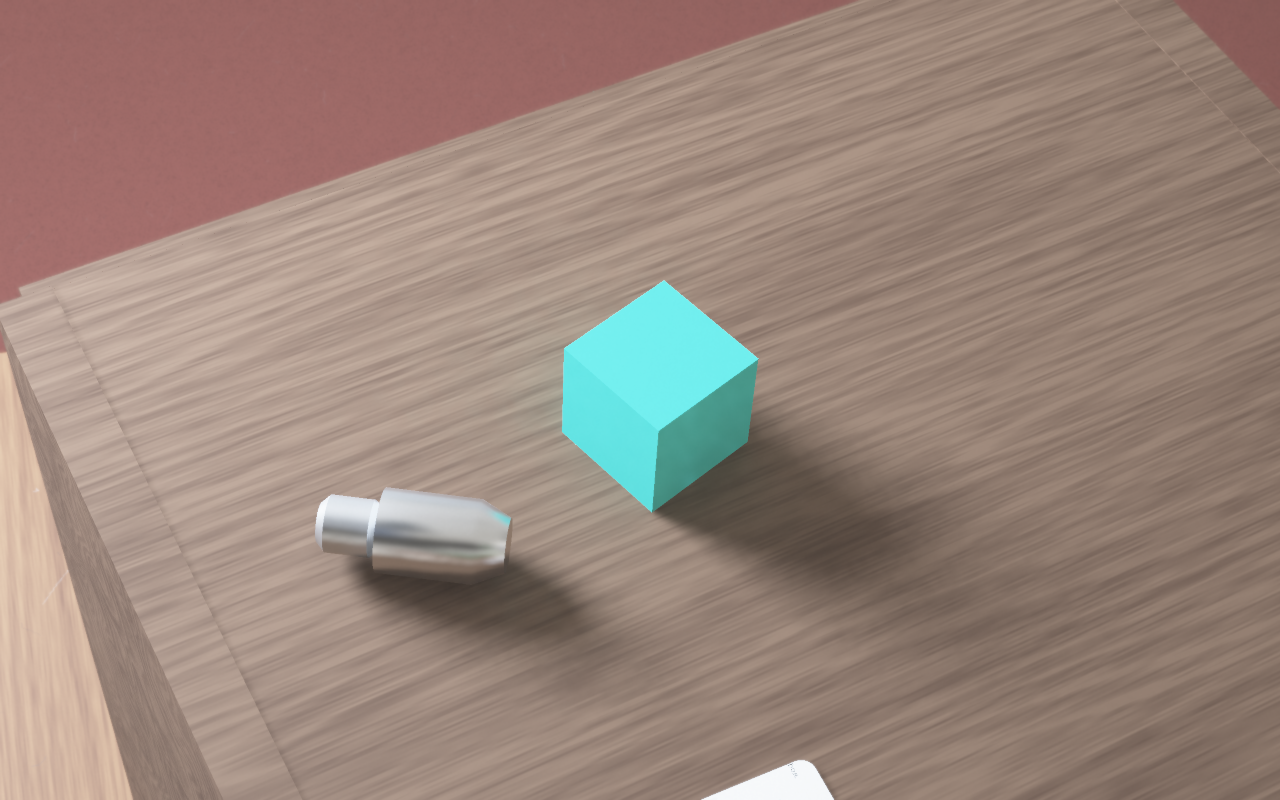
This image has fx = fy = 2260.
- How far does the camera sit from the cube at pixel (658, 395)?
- Its depth is about 19.9 inches.
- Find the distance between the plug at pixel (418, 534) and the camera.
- The depth is 19.5 inches.
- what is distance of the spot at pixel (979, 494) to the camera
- Roughly 20.9 inches.
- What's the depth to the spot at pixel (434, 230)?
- Its depth is about 22.7 inches.
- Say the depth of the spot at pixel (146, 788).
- About 26.6 inches from the camera.
